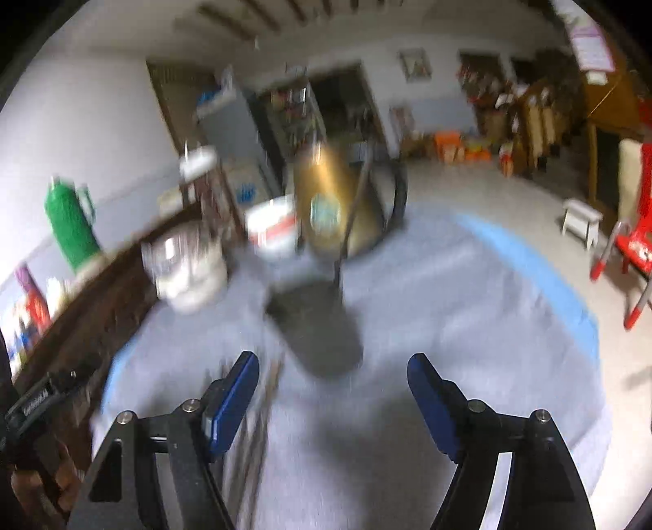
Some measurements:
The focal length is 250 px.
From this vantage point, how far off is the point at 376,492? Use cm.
~15.4 centimetres.
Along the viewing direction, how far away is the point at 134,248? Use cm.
~55.0 centimetres.
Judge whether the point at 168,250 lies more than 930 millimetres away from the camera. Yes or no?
No.
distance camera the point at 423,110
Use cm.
~342.4 centimetres.
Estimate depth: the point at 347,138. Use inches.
~166.0 inches.
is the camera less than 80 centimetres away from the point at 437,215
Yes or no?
Yes.
